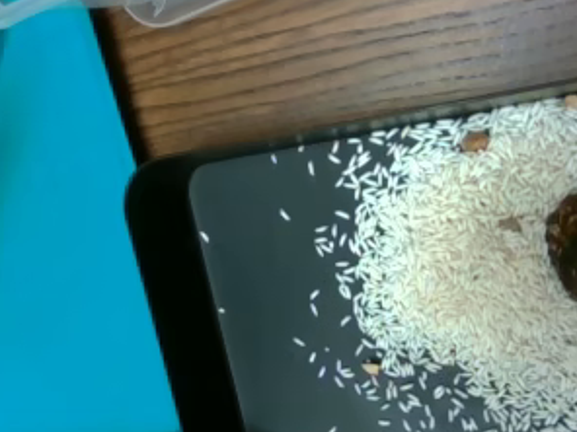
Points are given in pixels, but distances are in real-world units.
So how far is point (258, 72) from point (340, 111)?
~4.2 centimeters
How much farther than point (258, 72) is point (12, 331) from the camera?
~9.5 centimeters
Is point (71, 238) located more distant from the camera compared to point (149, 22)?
yes
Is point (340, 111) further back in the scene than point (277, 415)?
no
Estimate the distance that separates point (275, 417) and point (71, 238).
~14.9 centimeters
